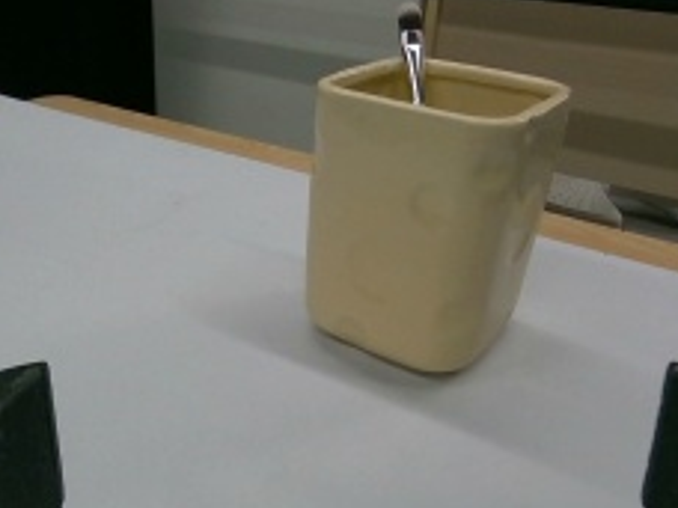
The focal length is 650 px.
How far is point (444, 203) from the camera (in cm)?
22.4
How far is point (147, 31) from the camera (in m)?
1.566
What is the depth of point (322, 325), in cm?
28.8
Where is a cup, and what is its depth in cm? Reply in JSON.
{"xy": [429, 215], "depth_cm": 22.8}
